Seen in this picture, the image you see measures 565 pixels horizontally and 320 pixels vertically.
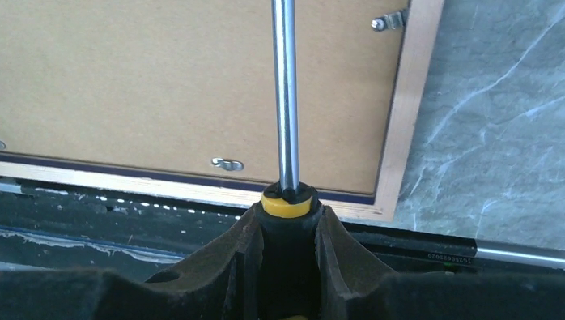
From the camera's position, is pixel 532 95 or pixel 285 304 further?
pixel 532 95

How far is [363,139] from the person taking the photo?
0.230 meters

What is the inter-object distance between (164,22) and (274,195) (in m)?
0.145

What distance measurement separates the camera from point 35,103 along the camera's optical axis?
26.9cm

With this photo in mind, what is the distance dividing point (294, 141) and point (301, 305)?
56 mm

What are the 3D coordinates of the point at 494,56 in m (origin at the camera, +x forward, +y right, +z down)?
(0.185, 0.117, -0.057)

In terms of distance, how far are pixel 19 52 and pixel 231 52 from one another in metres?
0.148

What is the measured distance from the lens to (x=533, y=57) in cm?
18.1

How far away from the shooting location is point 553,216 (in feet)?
0.773

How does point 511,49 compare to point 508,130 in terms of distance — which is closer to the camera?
point 511,49

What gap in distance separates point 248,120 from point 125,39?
89 millimetres

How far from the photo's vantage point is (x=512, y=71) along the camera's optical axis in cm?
18.7

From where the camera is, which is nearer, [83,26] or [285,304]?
[285,304]

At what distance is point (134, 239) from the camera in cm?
34.0

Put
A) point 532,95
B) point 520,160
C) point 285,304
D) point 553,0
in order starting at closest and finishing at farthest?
point 285,304, point 553,0, point 532,95, point 520,160

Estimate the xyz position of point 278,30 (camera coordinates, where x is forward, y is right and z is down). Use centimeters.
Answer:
(9.8, -0.1, -3.6)

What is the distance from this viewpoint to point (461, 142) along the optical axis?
0.713 ft

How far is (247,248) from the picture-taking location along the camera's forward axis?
93 mm

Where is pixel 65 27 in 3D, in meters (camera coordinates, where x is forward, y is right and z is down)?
(0.227, -0.134, -0.082)

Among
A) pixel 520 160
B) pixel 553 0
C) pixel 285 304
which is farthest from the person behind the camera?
pixel 520 160

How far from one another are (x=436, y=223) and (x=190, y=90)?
0.663ft

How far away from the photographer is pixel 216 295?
0.200 ft

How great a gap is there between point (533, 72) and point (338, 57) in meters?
0.108
